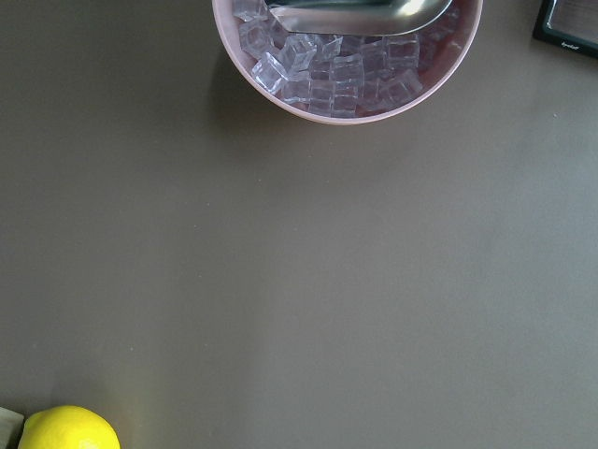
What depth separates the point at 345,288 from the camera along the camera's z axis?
1.353ft

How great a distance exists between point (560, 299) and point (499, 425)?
13.2cm

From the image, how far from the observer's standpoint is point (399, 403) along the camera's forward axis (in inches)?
16.17

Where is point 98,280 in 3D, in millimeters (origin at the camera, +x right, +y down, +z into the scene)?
(-194, 55, 415)

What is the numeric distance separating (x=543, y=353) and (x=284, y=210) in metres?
0.28

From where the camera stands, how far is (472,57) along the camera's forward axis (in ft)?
1.36

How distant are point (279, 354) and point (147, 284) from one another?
143 mm

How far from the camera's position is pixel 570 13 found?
1.336 ft

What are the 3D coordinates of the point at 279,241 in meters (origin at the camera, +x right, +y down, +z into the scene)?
(-0.019, 0.018, 0.414)

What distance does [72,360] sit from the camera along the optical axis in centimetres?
41.5

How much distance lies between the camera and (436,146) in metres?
0.41

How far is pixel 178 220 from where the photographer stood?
1.362 ft

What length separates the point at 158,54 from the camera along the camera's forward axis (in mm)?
417

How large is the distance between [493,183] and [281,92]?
21.9 centimetres

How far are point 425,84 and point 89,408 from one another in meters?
0.42

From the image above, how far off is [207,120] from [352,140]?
14.1 cm

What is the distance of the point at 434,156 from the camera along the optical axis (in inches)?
16.26

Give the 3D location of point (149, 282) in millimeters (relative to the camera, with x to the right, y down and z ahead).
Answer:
(-144, 57, 415)
